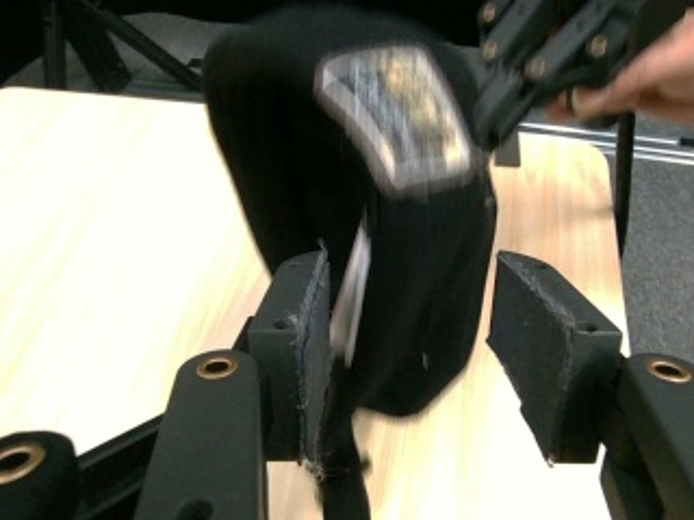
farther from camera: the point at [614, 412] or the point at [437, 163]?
the point at [437, 163]
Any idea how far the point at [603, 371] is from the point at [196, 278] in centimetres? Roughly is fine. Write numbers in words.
thirty-two centimetres
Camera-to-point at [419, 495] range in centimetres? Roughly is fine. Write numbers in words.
twenty-seven centimetres
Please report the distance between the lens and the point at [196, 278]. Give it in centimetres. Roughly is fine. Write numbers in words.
thirty-six centimetres
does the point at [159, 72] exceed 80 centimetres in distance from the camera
yes
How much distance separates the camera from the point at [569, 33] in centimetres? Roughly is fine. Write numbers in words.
nineteen centimetres
